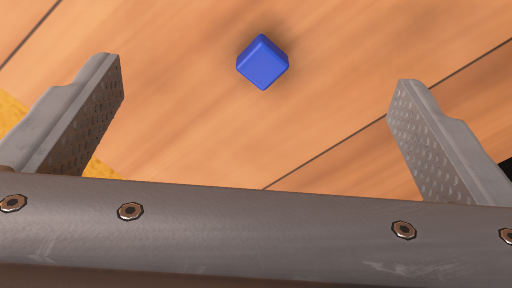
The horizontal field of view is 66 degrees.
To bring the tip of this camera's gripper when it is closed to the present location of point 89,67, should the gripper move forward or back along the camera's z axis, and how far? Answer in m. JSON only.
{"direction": "back", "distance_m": 0.021}

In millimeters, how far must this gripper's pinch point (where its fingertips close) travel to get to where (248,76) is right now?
16

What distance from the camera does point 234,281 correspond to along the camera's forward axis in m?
0.06

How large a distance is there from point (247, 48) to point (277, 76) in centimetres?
1.8

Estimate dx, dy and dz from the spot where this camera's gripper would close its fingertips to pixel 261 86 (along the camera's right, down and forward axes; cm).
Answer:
(0.1, -0.3, 1.6)

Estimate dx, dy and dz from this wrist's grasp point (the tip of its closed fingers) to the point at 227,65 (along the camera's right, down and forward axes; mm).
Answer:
(-15, -14, 23)

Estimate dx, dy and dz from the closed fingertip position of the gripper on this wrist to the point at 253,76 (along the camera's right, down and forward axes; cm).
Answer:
(-0.2, -0.7, 1.3)

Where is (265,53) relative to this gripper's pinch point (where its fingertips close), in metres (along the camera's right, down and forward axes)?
(0.003, -0.016, 0.007)

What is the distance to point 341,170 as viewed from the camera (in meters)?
0.22

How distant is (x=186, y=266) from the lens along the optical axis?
6.4cm

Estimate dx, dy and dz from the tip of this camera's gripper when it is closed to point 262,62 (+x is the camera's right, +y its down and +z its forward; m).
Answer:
(0.002, -0.012, 0.009)

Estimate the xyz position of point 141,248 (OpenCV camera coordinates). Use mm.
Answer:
(-19, 17, 65)

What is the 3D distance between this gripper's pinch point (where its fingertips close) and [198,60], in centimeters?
3.9

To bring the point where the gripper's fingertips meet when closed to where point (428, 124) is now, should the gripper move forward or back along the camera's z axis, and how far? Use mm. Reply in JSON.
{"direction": "back", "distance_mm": 31}

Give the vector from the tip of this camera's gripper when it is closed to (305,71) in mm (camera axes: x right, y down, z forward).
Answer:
(22, -11, 25)

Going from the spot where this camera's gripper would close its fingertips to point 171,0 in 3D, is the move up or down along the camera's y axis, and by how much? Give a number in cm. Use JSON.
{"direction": "up", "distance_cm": 3.8}

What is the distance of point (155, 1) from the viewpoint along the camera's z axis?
6.61 inches

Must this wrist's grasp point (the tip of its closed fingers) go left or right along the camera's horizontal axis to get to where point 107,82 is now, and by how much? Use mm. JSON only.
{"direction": "left", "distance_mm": 55}

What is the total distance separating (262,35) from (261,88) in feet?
0.08

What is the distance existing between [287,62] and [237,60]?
22 millimetres
